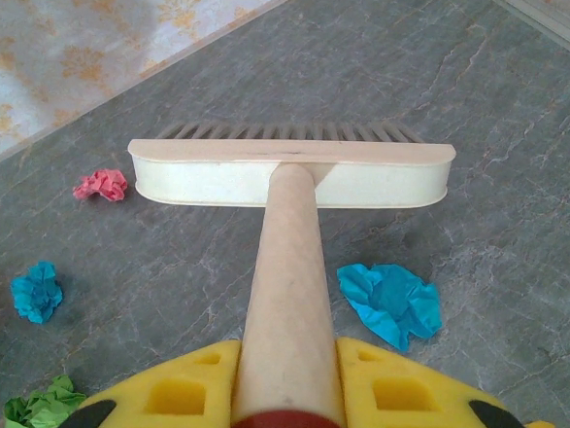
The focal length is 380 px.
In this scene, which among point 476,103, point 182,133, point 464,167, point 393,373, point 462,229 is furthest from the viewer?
point 476,103

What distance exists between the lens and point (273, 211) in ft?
0.44

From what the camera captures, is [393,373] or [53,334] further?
[53,334]

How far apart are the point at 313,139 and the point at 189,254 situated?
0.19 metres

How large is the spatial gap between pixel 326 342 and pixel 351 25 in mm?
415

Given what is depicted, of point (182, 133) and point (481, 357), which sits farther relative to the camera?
point (481, 357)

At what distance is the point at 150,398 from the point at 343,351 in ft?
0.13

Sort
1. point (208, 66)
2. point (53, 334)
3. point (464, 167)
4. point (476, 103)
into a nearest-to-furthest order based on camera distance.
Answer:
1. point (464, 167)
2. point (476, 103)
3. point (53, 334)
4. point (208, 66)

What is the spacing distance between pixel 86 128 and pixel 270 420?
50.8 cm

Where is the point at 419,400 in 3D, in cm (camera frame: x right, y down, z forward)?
(2.6, 3.6, 7.2)

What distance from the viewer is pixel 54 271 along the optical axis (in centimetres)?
35.5

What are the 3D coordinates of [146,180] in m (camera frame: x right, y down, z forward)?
(-0.064, -0.015, 0.175)

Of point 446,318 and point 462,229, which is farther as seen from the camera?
point 462,229

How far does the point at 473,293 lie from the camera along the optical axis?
247 mm

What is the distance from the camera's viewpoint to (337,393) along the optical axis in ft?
0.24

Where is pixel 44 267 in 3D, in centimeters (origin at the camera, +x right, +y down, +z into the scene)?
(-22.4, 4.9, 35.3)

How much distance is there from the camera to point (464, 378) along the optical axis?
8.86 inches

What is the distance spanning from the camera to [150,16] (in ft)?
1.57

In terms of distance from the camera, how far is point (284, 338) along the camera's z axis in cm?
8.0

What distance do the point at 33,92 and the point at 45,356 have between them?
349mm

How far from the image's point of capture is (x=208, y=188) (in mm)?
173

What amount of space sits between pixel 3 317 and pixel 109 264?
12.1 centimetres

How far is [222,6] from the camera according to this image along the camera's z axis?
0.50 meters
